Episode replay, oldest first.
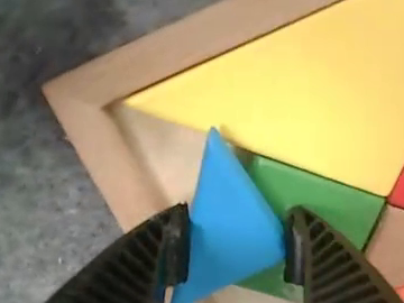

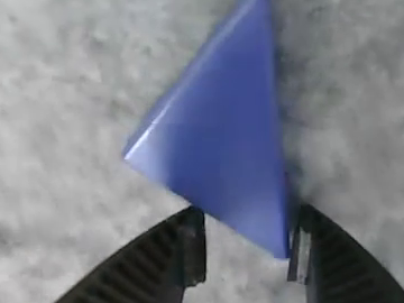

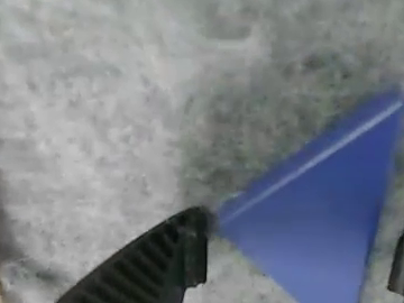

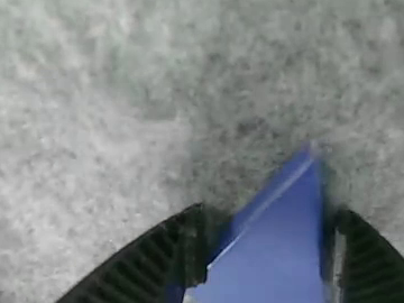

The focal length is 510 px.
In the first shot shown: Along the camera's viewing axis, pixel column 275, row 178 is 12.8 cm out.
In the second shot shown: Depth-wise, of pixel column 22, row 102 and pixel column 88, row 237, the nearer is pixel column 22, row 102.
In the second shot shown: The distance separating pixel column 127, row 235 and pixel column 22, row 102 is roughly 4.3 cm.
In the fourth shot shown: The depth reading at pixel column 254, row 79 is 9.8 cm.
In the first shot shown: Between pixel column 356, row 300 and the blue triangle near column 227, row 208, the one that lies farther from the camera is the blue triangle near column 227, row 208.
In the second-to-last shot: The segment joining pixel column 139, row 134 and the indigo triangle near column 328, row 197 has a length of 4.3 cm.
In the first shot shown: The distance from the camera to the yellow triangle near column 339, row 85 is 12.2 cm.
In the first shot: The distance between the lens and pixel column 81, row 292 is 9.4 cm.
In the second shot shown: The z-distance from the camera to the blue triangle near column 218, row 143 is 11.0 cm.
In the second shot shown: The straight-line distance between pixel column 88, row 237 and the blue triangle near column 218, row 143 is 4.9 cm.
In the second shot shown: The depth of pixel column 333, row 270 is 10.2 cm.
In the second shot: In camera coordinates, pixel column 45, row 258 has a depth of 14.3 cm.
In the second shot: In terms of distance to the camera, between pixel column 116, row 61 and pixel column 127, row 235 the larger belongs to pixel column 127, row 235.
